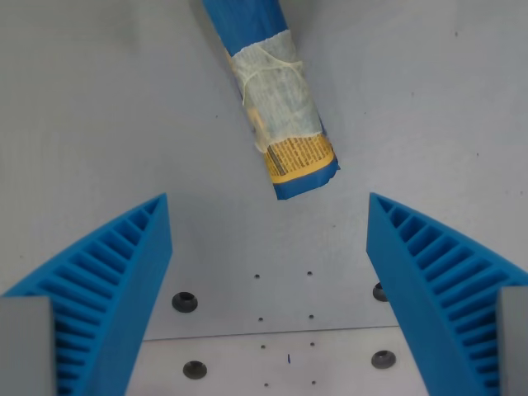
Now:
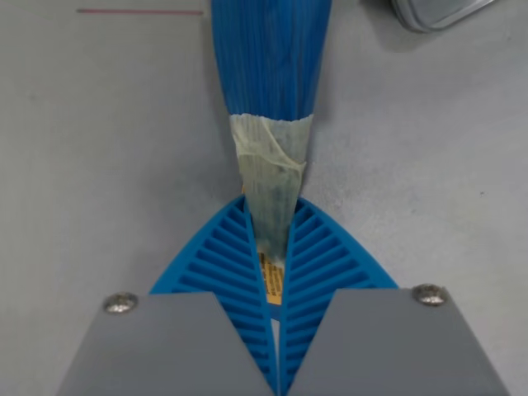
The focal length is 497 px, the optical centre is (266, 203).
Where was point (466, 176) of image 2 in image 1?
[401, 80]
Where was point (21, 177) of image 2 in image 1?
[83, 113]
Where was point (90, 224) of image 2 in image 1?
[134, 145]
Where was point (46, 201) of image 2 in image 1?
[101, 130]
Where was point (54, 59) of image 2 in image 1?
[101, 22]
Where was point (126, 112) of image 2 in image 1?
[153, 56]
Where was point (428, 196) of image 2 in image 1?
[376, 99]
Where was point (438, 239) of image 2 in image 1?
[388, 132]
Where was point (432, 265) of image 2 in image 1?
[387, 153]
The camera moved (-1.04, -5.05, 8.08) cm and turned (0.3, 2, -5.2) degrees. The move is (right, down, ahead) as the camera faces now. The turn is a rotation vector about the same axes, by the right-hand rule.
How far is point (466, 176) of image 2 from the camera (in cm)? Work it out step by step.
Match in image 1: (401, 80)
Lens distortion: small
Corrected for the turn = (401, 80) rotated by (-0.3, -2, 5.2) degrees = (393, 96)
Parallax in y = 96 − 176 = -80 px
Pixels from centre = 96 − 203 = -107 px
Depth = (focal length × move down − pixels from centre × move ahead) / parallax = (497 × (-5.05) − (-107) × 8.08) / (-80) = (-2509.85 − (-864.56)) / (-80) = -1645.29 / (-80) = 20.6 cm
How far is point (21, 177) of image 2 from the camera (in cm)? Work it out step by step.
Match in image 1: (83, 113)
Lens distortion: small
Corrected for the turn = (83, 113) rotated by (-0.3, -2, 5.2) degrees = (72, 97)
Parallax in y = 97 − 177 = -80 px
Pixels from centre = 97 − 203 = -106 px
Depth = (focal length × move down − pixels from centre × move ahead) / parallax = (497 × (-5.05) − (-106) × 8.08) / (-80) = (-2509.85 − (-856.48)) / (-80) = -1653.37 / (-80) = 20.7 cm
